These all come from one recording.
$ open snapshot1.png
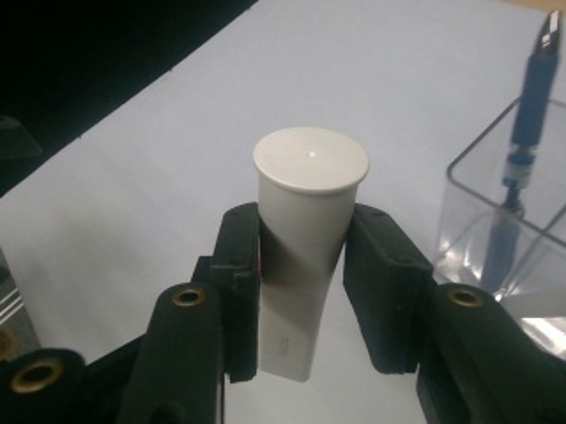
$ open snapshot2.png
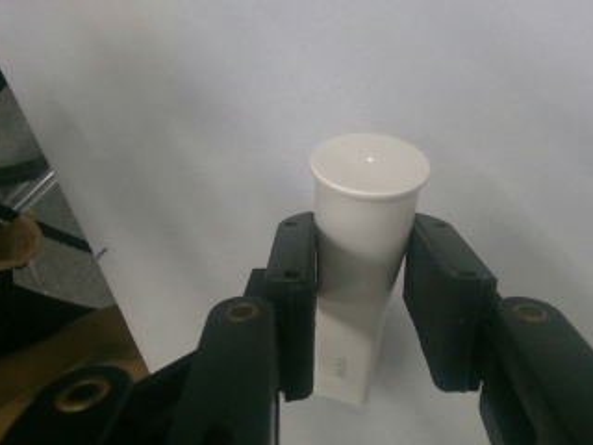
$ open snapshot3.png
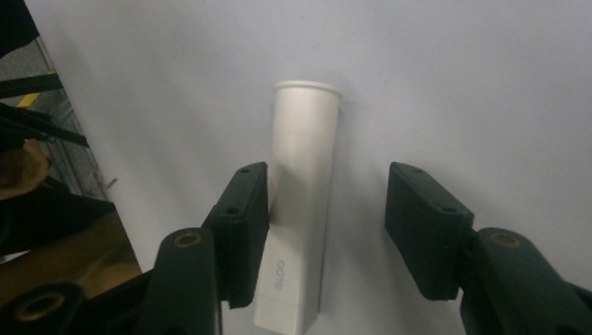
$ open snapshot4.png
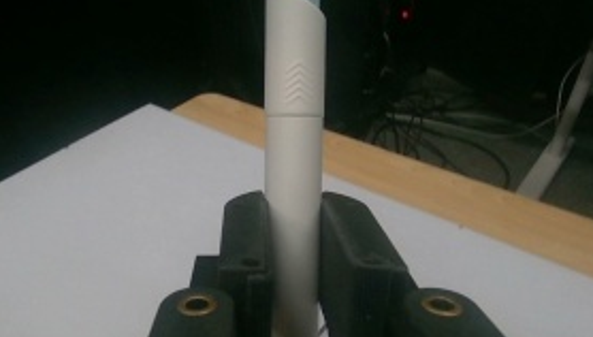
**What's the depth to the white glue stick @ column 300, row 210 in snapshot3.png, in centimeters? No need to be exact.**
11

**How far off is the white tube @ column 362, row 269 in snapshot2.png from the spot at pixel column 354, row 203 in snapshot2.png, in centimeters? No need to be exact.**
2

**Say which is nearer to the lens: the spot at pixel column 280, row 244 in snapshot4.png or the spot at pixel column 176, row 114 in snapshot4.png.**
spot at pixel column 280, row 244 in snapshot4.png

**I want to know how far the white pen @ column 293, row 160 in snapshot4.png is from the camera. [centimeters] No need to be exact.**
8

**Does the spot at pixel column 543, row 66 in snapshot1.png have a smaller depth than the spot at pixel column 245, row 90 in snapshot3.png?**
no

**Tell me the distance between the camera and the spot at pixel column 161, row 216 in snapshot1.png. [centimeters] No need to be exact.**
33

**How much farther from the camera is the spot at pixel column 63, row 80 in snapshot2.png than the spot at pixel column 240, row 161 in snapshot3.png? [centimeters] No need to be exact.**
10

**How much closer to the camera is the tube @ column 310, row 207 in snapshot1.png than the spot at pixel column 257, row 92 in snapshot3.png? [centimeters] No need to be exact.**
6

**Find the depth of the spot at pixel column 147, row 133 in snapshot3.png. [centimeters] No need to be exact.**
16

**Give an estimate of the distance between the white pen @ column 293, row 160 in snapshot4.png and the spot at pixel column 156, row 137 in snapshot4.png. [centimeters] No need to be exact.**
46

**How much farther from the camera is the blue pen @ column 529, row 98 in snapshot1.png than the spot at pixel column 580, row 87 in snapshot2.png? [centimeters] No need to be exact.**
3

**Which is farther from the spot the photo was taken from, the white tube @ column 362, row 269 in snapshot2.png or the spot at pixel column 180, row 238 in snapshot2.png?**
spot at pixel column 180, row 238 in snapshot2.png

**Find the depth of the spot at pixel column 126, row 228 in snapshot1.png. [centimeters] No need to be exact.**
33

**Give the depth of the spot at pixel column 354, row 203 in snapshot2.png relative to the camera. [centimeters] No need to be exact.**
8

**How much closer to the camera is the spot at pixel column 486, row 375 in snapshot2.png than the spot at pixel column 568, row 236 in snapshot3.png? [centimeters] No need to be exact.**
3

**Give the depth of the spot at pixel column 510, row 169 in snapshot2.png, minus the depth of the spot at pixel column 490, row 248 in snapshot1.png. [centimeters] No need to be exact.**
-3

